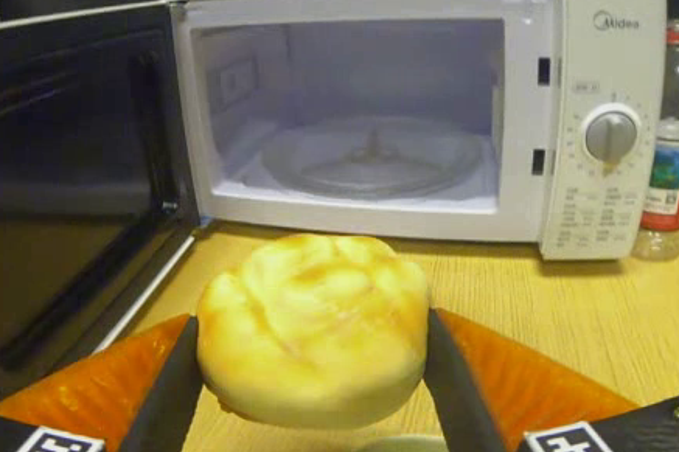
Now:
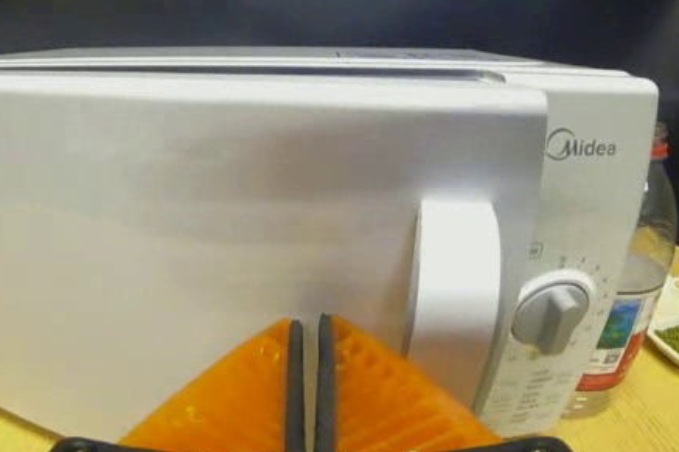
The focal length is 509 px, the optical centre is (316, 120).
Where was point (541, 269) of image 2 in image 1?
[599, 102]
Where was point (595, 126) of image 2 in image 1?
[624, 9]
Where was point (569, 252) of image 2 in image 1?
[617, 91]
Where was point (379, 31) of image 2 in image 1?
out of view
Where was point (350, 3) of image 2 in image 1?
out of view
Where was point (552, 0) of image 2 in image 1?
out of view
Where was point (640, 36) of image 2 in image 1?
out of view
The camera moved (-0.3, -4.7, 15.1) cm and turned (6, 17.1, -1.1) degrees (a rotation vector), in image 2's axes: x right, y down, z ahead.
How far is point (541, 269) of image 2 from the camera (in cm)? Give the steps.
In image 1: (599, 102)
Lens distortion: too large to triangulate
Estimated depth ≈ 18.6 cm
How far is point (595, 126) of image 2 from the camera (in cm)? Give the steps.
In image 1: (624, 9)
Lens distortion: too large to triangulate
Estimated depth ≈ 17.3 cm
